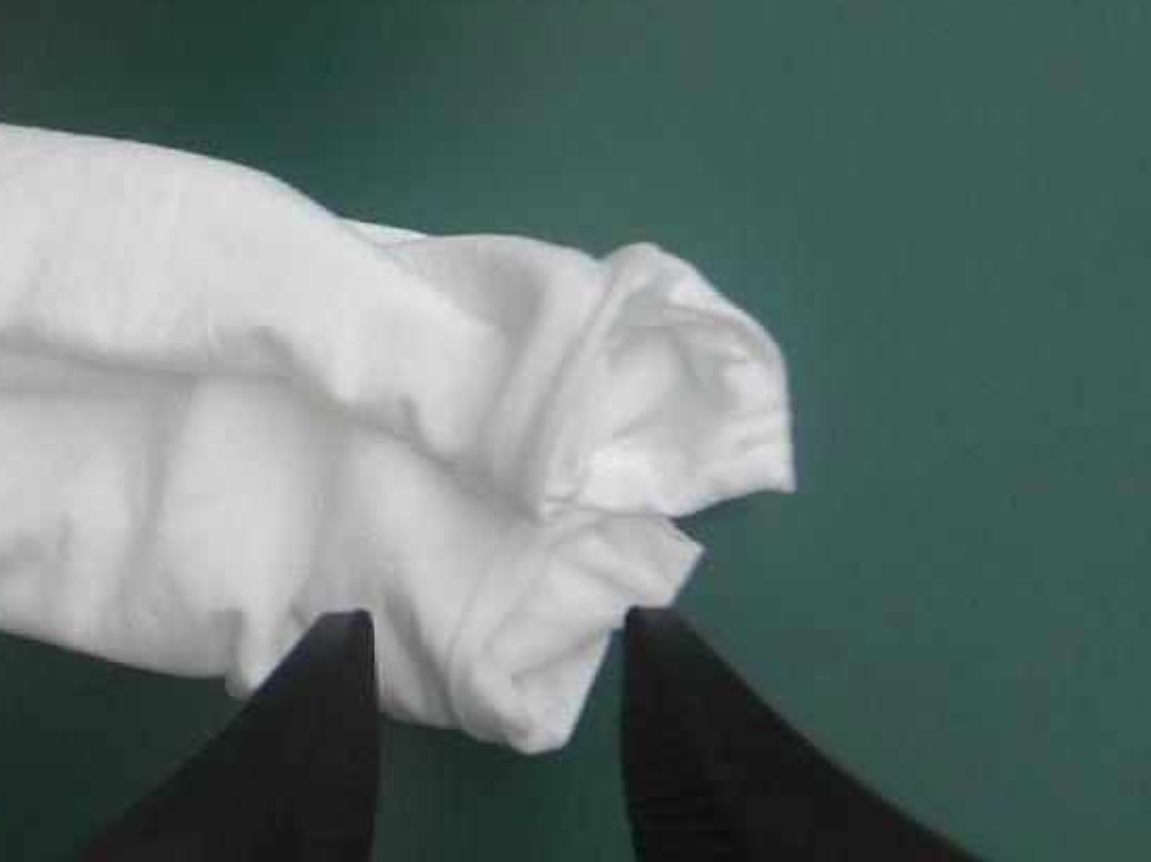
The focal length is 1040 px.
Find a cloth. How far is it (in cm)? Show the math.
Pixel: (148, 413)
Edges: (222, 673), (315, 205)
Span in pixels = sqrt((315 - 222)^2 + (673 - 205)^2) = 477 px
Real span ≈ 11.4 cm
Depth = focal length * real span / span in pixels = 1040 * 11.4 / 477 = 24.9 cm
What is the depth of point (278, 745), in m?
0.09
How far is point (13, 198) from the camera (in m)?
0.24
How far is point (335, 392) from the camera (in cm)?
23.7
